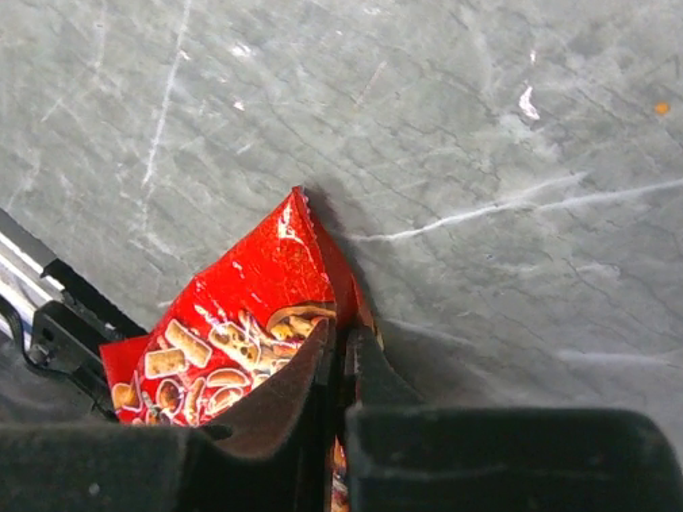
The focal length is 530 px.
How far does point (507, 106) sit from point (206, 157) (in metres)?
0.085

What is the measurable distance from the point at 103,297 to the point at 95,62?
11.9 centimetres

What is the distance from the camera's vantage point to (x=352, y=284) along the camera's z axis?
14.8 cm

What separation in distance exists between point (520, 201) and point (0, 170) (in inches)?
7.72

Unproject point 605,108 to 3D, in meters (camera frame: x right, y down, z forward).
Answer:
(0.048, -0.027, 0.095)

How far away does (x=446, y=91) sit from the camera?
107mm

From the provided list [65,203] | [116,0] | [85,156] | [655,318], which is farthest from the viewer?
[65,203]

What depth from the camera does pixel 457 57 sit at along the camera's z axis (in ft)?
0.336

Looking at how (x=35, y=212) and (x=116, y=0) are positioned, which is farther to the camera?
(x=35, y=212)

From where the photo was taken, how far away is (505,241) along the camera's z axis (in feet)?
0.395

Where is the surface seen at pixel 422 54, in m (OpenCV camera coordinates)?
(0.016, -0.040, 0.106)

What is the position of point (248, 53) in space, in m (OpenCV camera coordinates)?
(-0.021, -0.047, 0.125)

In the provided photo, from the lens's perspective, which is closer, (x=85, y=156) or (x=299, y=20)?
(x=299, y=20)

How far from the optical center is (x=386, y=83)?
0.370ft

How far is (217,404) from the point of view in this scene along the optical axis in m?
0.171

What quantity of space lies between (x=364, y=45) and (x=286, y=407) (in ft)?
0.241

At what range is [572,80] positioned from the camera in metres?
0.095

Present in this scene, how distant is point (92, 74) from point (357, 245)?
0.295ft

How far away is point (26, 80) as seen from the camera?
17.0 cm

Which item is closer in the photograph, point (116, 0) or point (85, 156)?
point (116, 0)

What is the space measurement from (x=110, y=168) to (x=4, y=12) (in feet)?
0.164

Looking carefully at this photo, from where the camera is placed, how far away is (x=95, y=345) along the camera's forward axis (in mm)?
251

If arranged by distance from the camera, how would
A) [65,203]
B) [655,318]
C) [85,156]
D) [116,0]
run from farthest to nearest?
1. [65,203]
2. [85,156]
3. [116,0]
4. [655,318]
